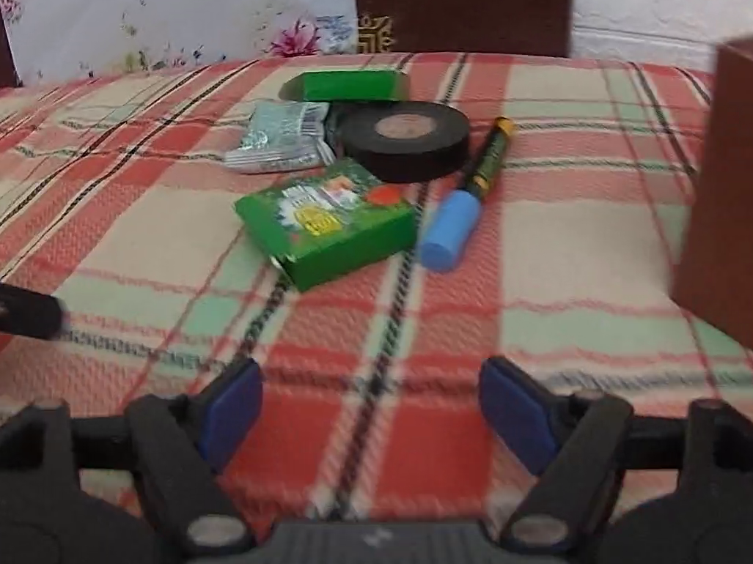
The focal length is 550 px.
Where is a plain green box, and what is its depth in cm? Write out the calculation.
Pixel: (346, 86)
Opposite edges: (282, 87), (405, 84)
Span in pixels = √((405 − 282)² + (87 − 84)²) = 123 px
Real span ≈ 8.1 cm
Distance from the camera = focal length × real span / span in pixels = 550 × 8.1 / 123 = 36.2 cm
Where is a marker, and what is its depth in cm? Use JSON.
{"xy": [463, 195], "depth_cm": 25.0}
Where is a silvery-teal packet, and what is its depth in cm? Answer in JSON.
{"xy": [284, 137], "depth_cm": 30.8}
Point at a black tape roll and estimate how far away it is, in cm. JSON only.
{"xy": [406, 141], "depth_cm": 30.1}
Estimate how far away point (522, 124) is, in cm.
33.8
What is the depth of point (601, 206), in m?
0.26
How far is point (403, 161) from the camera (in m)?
0.29
